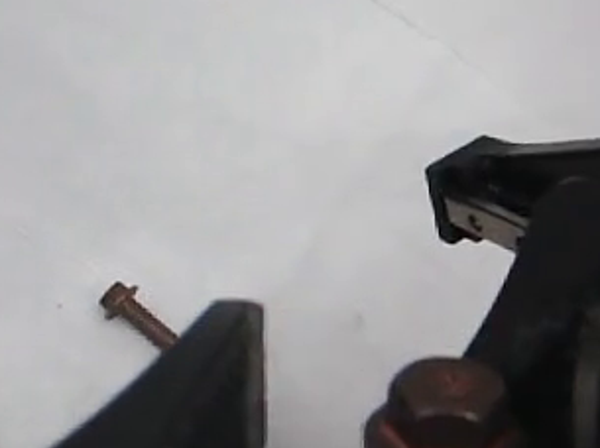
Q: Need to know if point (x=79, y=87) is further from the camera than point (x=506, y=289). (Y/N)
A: Y
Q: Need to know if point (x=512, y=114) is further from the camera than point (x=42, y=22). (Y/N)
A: Y
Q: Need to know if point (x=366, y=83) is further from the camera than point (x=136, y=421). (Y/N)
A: Y
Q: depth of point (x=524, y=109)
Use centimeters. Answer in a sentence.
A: The distance between the lens and point (x=524, y=109) is 73.9 centimetres.
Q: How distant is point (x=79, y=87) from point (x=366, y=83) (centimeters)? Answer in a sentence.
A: From point (x=366, y=83) to point (x=79, y=87) it is 20.5 centimetres.
